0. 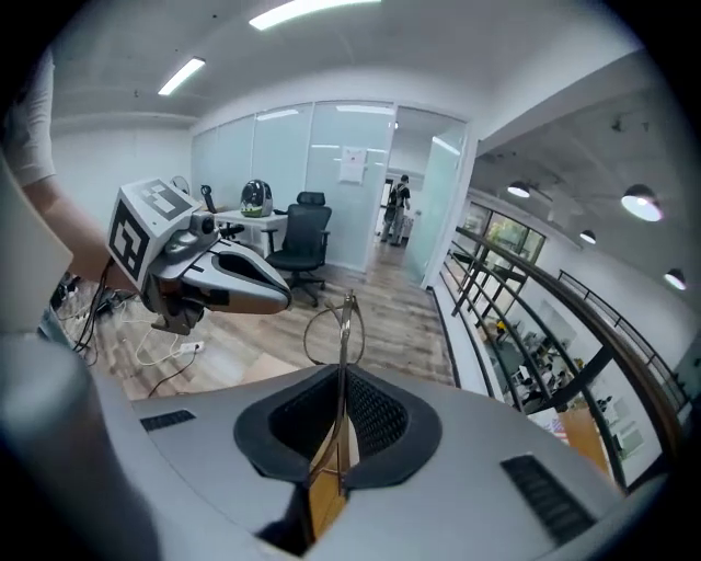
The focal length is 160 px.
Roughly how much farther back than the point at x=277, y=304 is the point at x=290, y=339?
Around 1.1 m, I think.
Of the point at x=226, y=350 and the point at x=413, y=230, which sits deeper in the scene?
The point at x=413, y=230 is farther.
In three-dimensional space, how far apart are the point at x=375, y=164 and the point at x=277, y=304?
Looks like 2.3 m.
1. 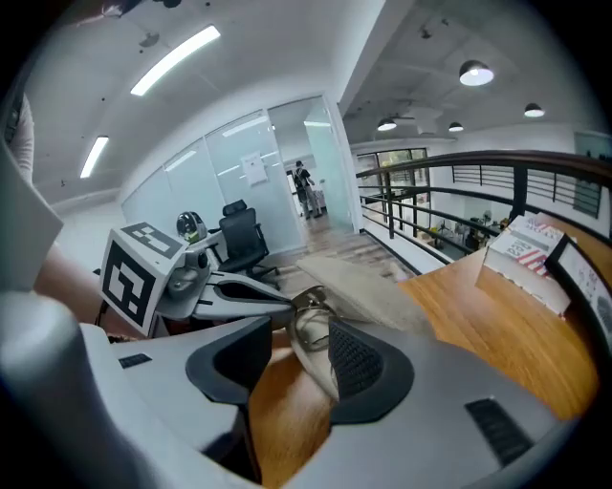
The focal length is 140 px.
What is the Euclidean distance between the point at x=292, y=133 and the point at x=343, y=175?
2.4 m
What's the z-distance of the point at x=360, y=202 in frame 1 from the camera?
Depth: 2.2 m.
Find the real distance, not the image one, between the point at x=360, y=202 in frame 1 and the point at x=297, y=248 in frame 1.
I'd say 1.3 m.
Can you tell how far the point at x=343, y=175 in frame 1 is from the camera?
Somewhere near 2.1 m.
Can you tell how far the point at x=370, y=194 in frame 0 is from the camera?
2.0 m, roughly.
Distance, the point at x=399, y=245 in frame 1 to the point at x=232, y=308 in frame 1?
Looks like 1.9 m.
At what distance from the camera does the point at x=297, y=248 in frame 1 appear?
2.5 m from the camera.
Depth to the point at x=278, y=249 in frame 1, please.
It's 2.5 m away.
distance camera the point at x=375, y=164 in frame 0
1.8 m from the camera.
